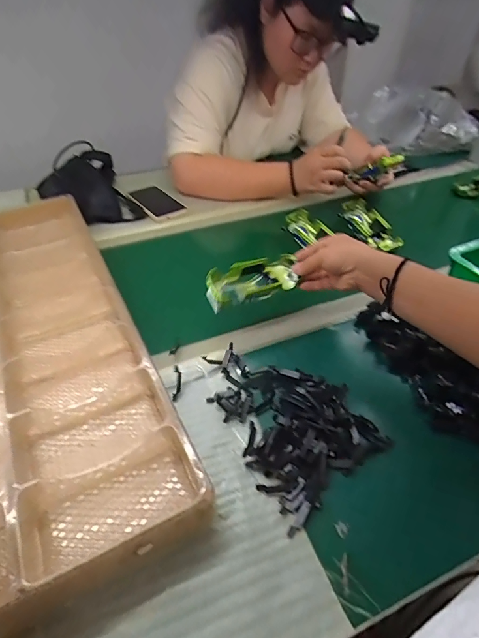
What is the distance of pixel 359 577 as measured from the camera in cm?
31.8

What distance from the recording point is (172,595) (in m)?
0.307

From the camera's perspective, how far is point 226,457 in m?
0.395

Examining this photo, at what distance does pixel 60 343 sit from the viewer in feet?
1.646

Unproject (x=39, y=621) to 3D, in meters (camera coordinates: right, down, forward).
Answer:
(-0.150, 0.227, 0.283)

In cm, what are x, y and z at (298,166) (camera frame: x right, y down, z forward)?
(11.7, -30.1, 74.5)

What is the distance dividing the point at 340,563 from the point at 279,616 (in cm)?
6.6

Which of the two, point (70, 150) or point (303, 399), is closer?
point (303, 399)

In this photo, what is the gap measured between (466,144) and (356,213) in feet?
1.911

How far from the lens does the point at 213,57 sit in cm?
78.9

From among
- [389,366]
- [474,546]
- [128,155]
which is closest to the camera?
[474,546]

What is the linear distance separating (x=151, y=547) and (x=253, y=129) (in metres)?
0.905

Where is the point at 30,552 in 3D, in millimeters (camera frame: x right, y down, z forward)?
(-173, 193, 311)

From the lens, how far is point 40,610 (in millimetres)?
278

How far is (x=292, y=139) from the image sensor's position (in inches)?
39.08

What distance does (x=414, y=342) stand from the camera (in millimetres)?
474

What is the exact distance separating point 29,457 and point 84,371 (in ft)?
0.391

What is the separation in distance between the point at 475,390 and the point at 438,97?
3.140 feet

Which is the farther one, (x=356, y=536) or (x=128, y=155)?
(x=128, y=155)

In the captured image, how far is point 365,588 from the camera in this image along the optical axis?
0.312m

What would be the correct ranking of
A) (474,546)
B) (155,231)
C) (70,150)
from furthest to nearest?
(70,150), (155,231), (474,546)

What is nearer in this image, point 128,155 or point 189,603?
point 189,603

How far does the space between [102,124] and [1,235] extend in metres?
1.200
